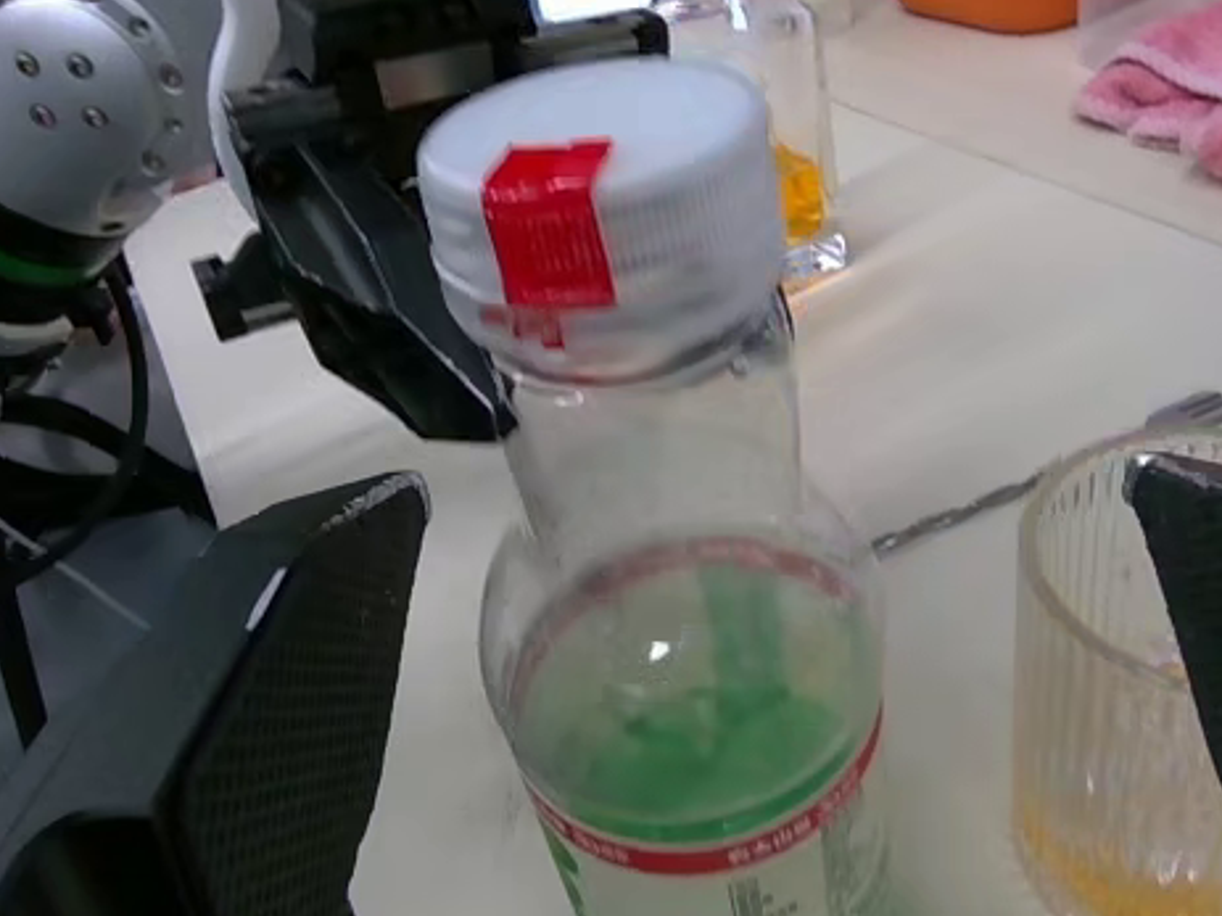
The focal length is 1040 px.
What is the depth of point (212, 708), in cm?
6.1
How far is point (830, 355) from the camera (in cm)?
41.5
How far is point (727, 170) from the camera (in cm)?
9.8
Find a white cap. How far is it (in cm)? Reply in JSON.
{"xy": [684, 194], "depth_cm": 9.5}
